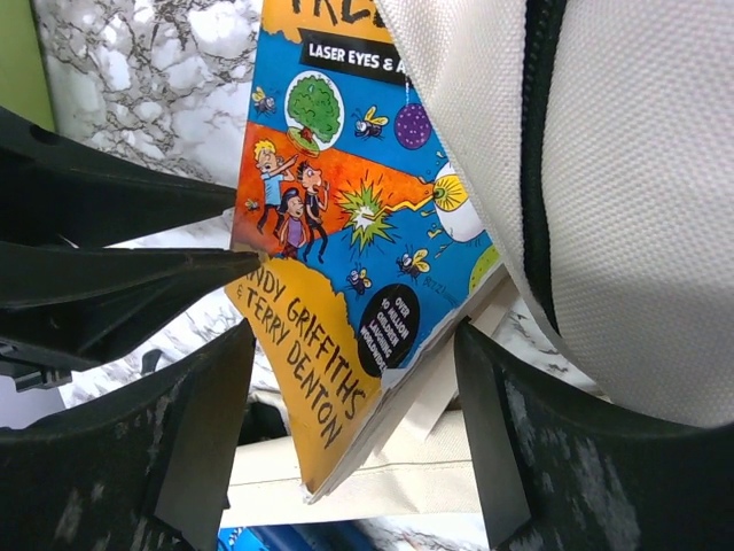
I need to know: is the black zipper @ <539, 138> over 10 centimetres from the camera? No
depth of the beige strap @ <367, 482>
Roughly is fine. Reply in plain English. Approximately 23 centimetres.
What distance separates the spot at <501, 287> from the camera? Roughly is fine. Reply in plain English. Depth: 17 centimetres.
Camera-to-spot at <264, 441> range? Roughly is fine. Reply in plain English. I'd say 29 centimetres.
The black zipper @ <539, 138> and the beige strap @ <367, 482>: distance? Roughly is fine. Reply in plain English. I get 20 centimetres.
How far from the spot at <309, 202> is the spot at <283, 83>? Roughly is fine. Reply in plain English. Straight line: 5 centimetres.
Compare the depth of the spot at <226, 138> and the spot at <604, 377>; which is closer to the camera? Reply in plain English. The spot at <604, 377> is closest.
